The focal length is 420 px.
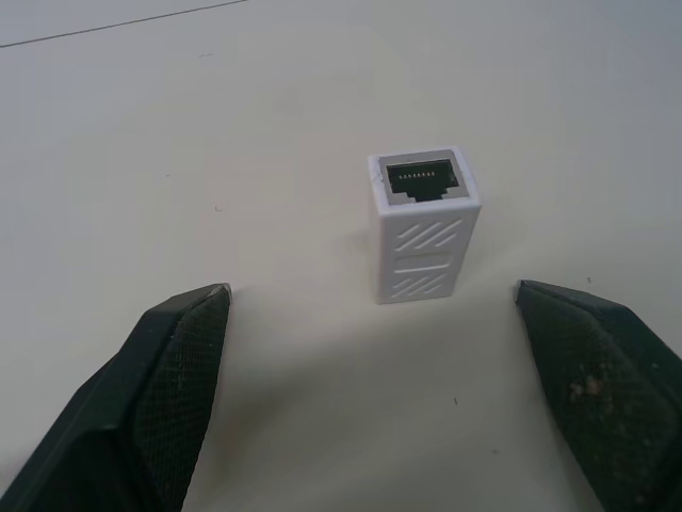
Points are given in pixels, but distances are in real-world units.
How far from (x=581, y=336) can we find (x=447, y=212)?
33 mm

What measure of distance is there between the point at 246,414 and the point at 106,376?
3.8cm

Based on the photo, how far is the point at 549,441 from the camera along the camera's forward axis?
89mm

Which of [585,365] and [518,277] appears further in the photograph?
[518,277]

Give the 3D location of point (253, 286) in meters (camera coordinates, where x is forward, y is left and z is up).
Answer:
(0.110, 0.023, -0.007)

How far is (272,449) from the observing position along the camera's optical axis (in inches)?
3.44

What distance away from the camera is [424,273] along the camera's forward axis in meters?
0.098

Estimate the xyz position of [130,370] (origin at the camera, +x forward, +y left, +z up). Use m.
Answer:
(0.061, 0.031, -0.017)

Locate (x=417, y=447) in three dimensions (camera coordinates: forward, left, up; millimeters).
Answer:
(89, -16, -40)

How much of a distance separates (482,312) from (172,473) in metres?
0.077

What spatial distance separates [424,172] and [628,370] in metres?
0.052

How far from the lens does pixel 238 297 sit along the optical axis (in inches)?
4.27

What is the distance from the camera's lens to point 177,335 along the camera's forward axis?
0.227ft

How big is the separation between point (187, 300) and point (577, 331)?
0.073 metres

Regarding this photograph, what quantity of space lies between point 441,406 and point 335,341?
0.028 meters

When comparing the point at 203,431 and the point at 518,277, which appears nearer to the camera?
the point at 203,431

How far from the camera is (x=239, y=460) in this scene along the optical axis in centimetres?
8.6

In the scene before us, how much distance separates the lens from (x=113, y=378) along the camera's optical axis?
60mm

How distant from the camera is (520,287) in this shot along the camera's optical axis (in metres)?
0.101

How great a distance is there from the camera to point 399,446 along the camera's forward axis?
8.9 cm
